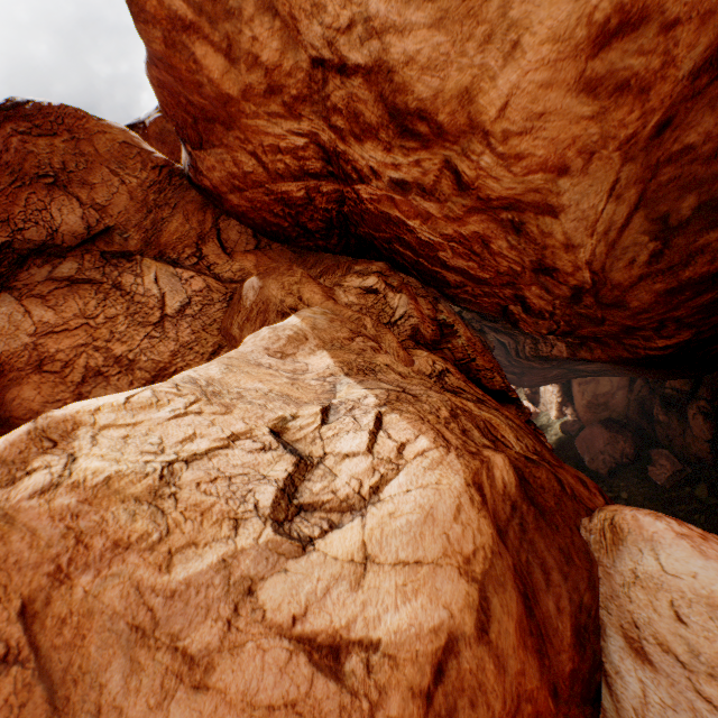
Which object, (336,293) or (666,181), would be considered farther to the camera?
(336,293)

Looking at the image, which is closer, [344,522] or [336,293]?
[344,522]

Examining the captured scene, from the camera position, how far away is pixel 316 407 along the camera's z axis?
715 cm

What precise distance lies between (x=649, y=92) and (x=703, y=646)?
10673 millimetres

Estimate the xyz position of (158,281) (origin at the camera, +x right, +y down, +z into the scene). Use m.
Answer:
(-8.19, -3.19, 14.69)

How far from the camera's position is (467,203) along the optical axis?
36.9 ft

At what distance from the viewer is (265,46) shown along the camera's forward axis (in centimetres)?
998

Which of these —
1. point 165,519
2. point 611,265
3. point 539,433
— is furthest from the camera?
point 539,433

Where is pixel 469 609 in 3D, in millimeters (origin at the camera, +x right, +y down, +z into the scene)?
(1457, 3307, 4734)

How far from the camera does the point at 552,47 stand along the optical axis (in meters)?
7.74

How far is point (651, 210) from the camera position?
9547 millimetres

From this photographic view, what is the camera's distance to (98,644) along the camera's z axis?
13.2 feet

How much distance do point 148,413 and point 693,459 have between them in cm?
2885

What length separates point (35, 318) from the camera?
12.5 m

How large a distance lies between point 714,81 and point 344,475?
11.9 m

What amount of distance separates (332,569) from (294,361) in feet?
18.9

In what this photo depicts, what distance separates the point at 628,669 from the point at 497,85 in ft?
37.3

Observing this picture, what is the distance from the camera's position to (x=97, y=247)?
1541 cm

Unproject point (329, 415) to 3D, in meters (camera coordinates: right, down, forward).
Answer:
(-0.57, 1.08, 6.83)

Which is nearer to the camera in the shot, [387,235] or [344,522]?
[344,522]

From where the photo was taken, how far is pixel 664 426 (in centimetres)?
2298

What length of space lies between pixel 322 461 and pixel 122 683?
11.2 feet

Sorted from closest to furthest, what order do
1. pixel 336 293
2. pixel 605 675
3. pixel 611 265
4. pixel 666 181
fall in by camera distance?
pixel 605 675 < pixel 666 181 < pixel 611 265 < pixel 336 293
